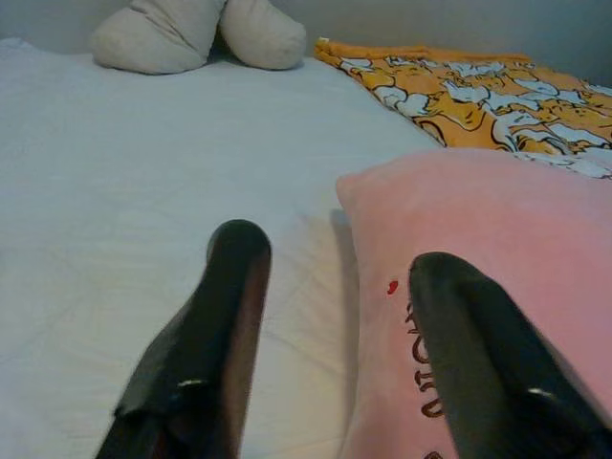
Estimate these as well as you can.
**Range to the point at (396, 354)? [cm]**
18.7

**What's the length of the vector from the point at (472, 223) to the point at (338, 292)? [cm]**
15.1

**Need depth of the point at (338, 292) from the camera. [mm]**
349

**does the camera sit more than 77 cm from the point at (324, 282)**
No

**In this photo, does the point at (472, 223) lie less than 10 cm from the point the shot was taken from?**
No

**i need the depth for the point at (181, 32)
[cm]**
82.0

